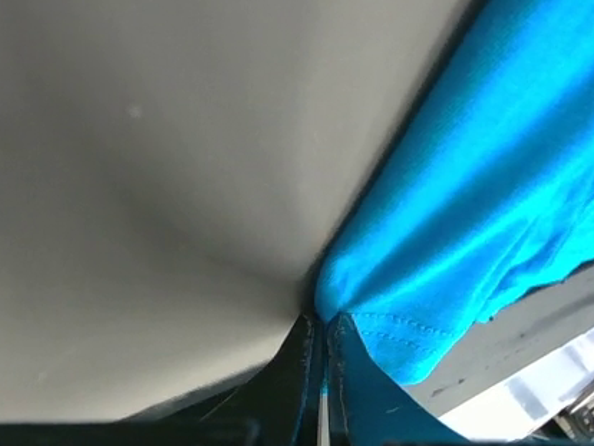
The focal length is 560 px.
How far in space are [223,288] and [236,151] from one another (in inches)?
1.54

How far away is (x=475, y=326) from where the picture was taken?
0.811 feet

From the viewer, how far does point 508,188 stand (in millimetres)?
136

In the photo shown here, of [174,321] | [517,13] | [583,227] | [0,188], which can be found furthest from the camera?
[583,227]

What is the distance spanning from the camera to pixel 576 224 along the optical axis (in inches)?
7.42

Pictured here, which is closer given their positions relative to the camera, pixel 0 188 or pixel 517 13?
pixel 0 188

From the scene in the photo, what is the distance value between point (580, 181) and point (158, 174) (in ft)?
0.433

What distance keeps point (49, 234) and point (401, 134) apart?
0.221ft

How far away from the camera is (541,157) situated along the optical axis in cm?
13.4

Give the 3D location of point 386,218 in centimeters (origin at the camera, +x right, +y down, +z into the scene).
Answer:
(2.0, -0.1, 12.4)

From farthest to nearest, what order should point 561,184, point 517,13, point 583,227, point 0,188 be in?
point 583,227
point 561,184
point 517,13
point 0,188

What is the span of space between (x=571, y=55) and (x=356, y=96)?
0.051 metres

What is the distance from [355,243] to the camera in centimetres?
12.8

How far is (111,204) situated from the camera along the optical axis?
0.088 m

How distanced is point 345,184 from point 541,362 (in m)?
0.337

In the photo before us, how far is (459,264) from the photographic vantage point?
0.152 m

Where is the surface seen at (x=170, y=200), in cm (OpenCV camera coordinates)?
(-2.1, -0.4, 9.4)

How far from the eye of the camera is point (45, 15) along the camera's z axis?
63mm

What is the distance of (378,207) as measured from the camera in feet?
0.402

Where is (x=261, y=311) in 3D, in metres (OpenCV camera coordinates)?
(-0.009, 0.022, 0.138)

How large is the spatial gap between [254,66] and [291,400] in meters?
0.051

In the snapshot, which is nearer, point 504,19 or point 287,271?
point 504,19

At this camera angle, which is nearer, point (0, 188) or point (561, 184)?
point (0, 188)
